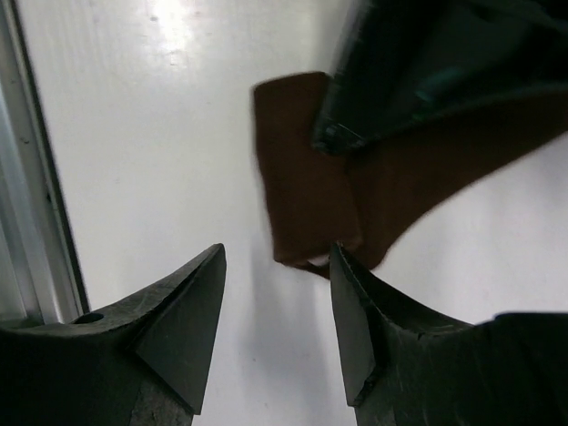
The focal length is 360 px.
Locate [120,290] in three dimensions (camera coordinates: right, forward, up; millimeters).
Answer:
(-91, 200, -43)

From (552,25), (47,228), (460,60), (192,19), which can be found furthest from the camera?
(47,228)

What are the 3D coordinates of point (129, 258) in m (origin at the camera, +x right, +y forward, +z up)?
(-0.084, 0.196, -0.025)

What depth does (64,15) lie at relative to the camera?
0.168 m

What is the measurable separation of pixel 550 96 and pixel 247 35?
0.506ft

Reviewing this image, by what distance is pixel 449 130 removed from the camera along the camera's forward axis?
180 mm

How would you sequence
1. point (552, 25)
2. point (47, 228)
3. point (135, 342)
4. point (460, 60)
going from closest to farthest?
point (135, 342) < point (552, 25) < point (460, 60) < point (47, 228)

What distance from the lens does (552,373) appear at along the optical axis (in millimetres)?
30

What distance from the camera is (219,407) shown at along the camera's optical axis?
219 millimetres

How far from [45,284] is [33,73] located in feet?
0.361

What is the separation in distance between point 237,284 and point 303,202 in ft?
0.208

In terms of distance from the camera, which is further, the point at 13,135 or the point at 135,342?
the point at 13,135

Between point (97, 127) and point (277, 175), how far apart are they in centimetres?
9.4

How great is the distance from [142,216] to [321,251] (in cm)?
9.6

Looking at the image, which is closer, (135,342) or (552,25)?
(135,342)

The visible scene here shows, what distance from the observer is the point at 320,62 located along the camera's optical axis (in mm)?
175

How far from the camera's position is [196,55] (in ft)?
0.567

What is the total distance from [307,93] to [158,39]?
0.076 meters

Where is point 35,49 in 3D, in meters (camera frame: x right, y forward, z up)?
(-0.119, 0.171, 0.079)

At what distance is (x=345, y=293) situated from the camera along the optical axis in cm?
10.5

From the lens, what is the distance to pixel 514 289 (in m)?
0.204

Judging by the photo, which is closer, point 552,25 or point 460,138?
point 552,25

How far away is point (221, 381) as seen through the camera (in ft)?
0.704
